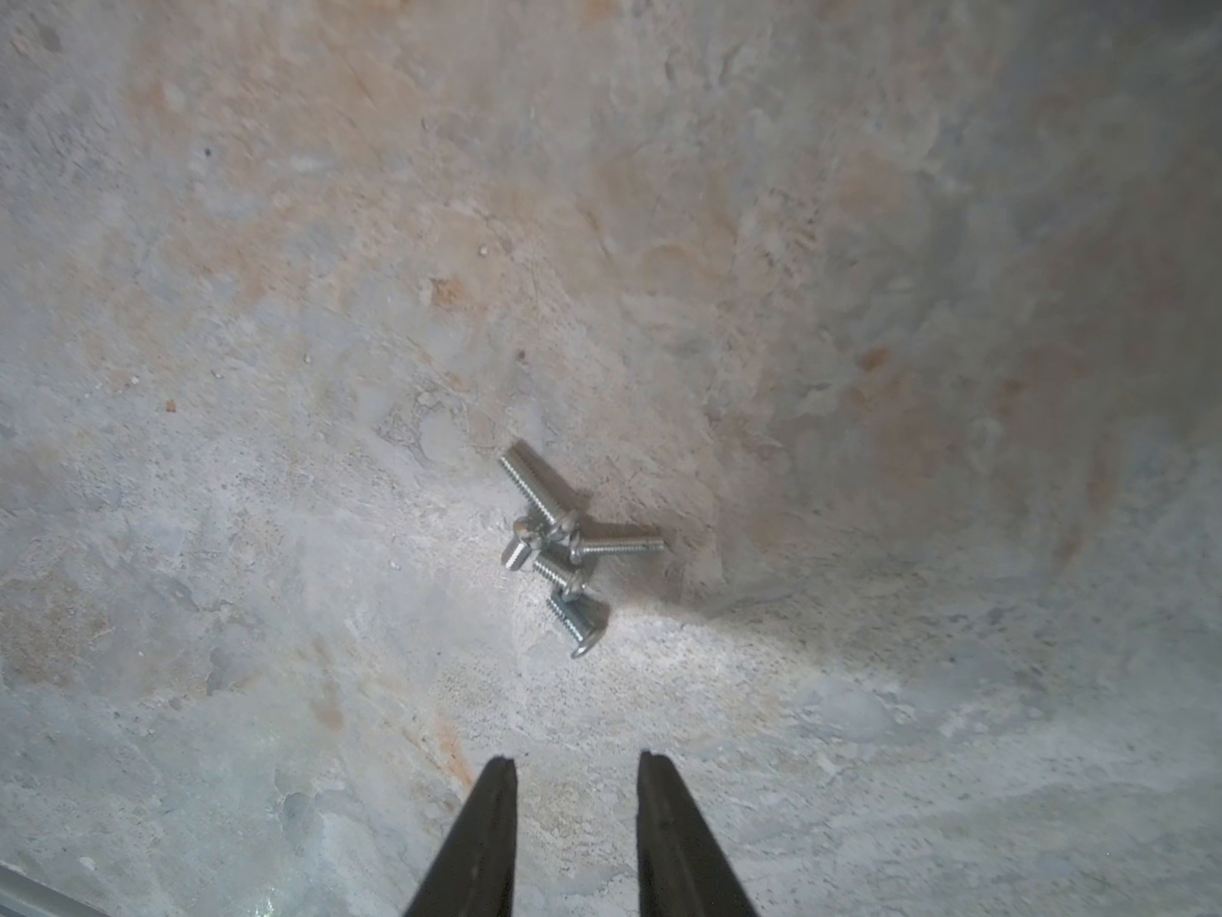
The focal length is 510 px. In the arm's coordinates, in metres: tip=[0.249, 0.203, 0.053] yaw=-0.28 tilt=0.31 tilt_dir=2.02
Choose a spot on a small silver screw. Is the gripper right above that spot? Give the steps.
Small silver screw: at (616, 542)
Where the gripper would land: (614, 650)
Gap right in the picture ≈ 0.001 m
Gap up in the picture ≈ 0.029 m
Picture right, in the arm's axes = (cos(yaw), sin(yaw)) = (cos(-0.28), sin(-0.28)) = (0.961, -0.276)
Picture up, in the arm's axes = (-sin(yaw), cos(yaw)) = (0.276, 0.961)
Move = gap right × picture right + gap up × picture up = 0.001 × (0.961, -0.276) + 0.029 × (0.276, 0.961) = (0.009, 0.028) m
Goal = tip + move = (0.249, 0.203) + (0.009, 0.028) = (0.258, 0.231) m
Distance to move = √(0.009² + 0.028²) = 0.029 m
Lined up (within 0.02 m)? 0.029 ≥ 0.02, so no
